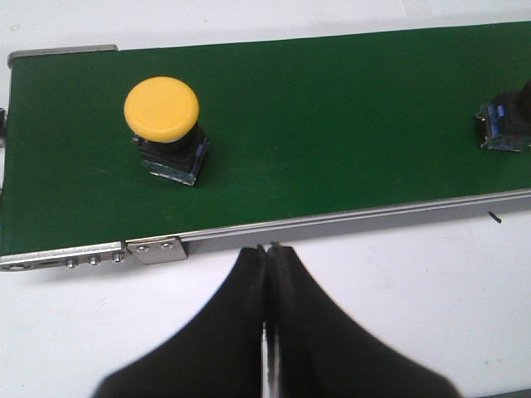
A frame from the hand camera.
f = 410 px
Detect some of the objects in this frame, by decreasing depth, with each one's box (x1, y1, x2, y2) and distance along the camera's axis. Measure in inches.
green metal tray: [0, 22, 531, 269], 11.9 in
yellow round button: [124, 76, 199, 143], 8.5 in

